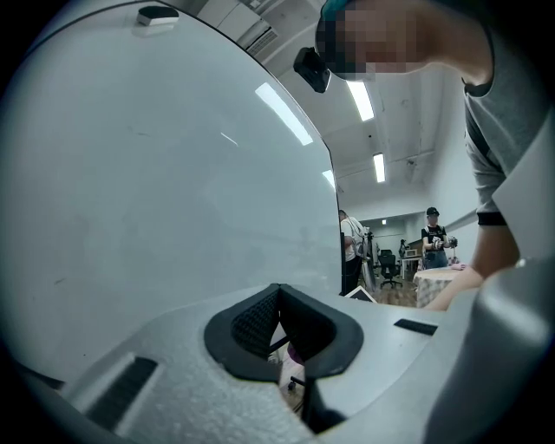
**Tell me the distance between the camera and point (209, 116).
A) 17.9 centimetres B) 9.0 centimetres**
A

**What's the distance to point (253, 267) from the camera position?
A) 44.1 centimetres B) 21.5 centimetres**
B

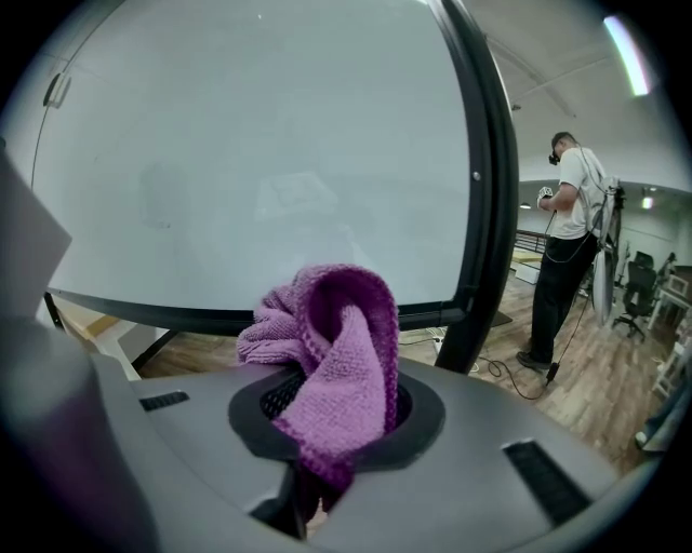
**Tell me the distance between the camera and point (491, 338).
A) 100.1 centimetres B) 144.3 centimetres**
A

**What's the distance to point (411, 347) from the camera position?
A) 103.3 centimetres B) 62.8 centimetres**
A

